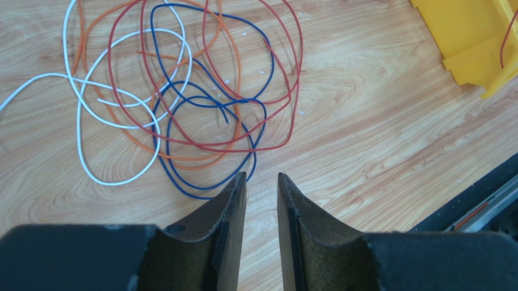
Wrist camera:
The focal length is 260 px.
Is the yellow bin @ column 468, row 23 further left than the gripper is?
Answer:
No
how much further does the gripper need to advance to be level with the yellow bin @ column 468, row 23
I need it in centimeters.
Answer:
21.4
